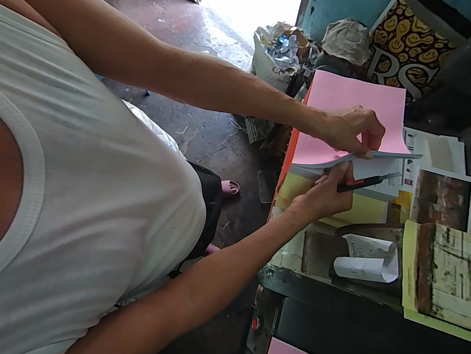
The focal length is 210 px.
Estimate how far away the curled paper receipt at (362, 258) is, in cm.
30.3
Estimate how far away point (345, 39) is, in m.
0.75
